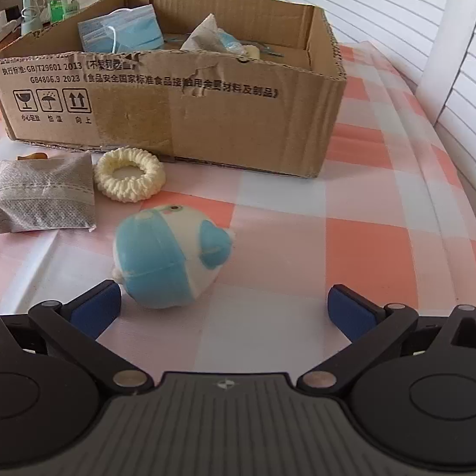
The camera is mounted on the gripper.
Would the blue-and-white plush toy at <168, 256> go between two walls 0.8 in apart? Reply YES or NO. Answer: NO
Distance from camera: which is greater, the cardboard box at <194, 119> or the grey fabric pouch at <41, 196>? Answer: the cardboard box
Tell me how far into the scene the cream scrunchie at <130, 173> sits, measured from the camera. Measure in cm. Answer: approx. 19.3 cm
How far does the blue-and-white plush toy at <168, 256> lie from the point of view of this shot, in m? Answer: approx. 0.119 m
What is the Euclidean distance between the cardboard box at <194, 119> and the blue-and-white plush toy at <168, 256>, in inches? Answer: approx. 3.8 in
